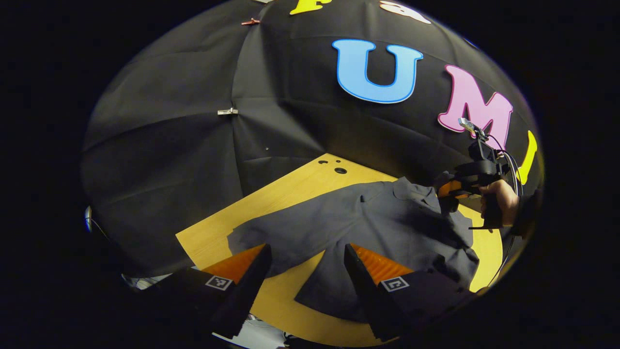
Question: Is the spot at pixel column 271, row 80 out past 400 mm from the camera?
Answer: yes

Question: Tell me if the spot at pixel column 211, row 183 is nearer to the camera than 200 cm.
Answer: yes

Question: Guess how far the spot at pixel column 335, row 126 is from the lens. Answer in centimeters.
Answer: about 64.1 cm

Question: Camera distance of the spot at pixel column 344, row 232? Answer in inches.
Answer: about 13.3 in

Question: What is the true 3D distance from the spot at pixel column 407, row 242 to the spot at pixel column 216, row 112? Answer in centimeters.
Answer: about 89.6 cm

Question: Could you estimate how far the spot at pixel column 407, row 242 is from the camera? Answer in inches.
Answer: about 12.4 in

